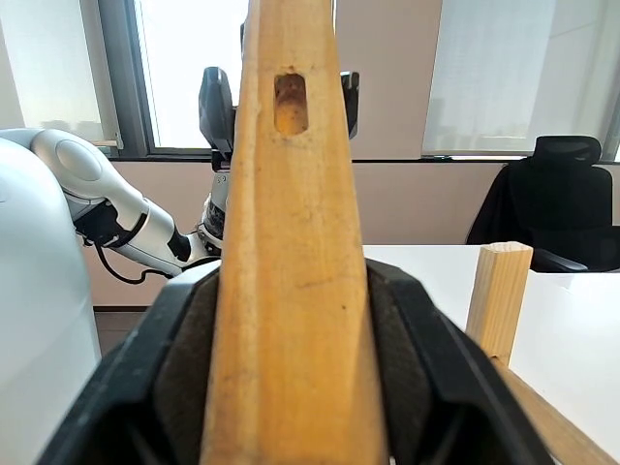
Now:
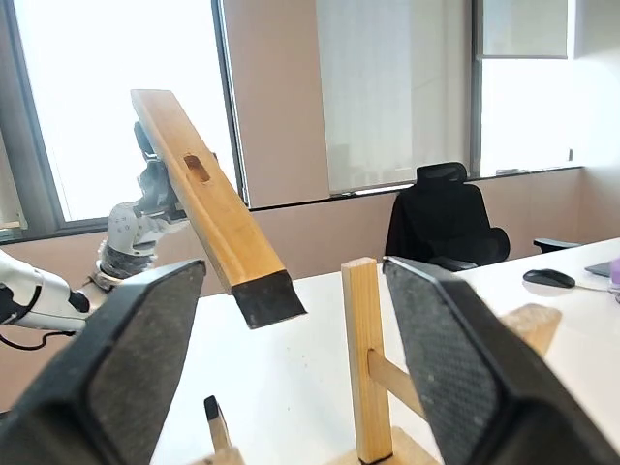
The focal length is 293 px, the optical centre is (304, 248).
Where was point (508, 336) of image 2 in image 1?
on the gripper
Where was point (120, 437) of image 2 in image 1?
on the gripper
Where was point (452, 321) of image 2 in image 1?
on the gripper
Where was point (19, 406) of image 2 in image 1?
on the gripper
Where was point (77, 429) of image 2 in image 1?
on the gripper
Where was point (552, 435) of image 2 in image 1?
on the gripper
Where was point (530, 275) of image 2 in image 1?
out of view
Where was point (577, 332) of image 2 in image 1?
out of view
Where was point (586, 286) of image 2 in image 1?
out of view
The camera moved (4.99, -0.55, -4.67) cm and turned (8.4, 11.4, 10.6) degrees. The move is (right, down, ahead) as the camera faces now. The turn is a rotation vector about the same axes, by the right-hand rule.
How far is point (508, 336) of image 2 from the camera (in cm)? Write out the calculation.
Match in image 1: it moves with the camera, so can't triangulate
Depth ≈ 6.1 cm
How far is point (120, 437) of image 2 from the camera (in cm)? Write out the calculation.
Match in image 1: it moves with the camera, so can't triangulate
Depth ≈ 6.0 cm
